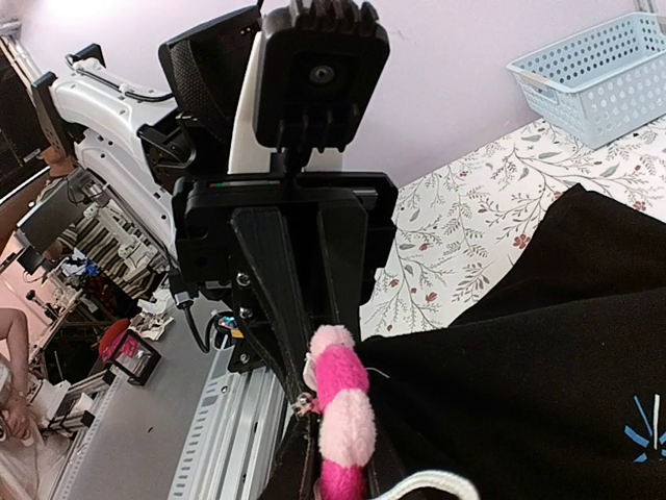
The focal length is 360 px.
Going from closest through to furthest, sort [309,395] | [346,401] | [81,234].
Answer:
[346,401] → [309,395] → [81,234]

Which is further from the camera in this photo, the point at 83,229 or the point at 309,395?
the point at 83,229

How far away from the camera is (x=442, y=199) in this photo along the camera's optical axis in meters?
0.446

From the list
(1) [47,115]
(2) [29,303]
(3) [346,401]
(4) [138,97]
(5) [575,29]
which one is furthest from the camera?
(2) [29,303]

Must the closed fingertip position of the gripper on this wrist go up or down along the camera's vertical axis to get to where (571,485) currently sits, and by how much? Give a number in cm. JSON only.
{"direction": "down", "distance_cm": 7.5}

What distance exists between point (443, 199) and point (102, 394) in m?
0.776

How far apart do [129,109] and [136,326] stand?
1.993ft

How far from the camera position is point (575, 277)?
0.740ft

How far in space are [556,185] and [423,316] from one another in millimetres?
208

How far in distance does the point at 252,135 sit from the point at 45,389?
1.025m

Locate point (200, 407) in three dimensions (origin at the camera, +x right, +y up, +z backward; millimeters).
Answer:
(-171, -201, -398)

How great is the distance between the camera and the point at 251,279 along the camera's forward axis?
0.121 meters

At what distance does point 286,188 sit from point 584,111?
0.353 m

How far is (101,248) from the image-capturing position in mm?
1132

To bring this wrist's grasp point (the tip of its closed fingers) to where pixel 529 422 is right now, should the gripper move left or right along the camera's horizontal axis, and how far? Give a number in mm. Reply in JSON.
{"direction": "right", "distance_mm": 115}

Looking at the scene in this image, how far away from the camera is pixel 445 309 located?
12.11 inches

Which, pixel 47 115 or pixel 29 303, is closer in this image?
pixel 47 115

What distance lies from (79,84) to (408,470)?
0.397 m

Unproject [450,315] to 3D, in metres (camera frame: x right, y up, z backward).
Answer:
(0.102, -0.059, -0.301)

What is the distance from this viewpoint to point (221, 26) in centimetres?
15.0

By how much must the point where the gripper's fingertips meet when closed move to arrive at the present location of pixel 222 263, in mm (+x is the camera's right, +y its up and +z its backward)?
(-50, 47, -56)

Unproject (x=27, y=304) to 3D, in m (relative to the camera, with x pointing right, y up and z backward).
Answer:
(-3.000, -0.545, -2.535)

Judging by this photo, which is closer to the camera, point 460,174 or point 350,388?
point 350,388

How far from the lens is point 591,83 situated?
10.98 inches

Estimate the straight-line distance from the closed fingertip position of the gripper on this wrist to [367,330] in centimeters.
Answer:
25.6

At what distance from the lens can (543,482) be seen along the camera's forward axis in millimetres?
144

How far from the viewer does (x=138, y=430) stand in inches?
16.96
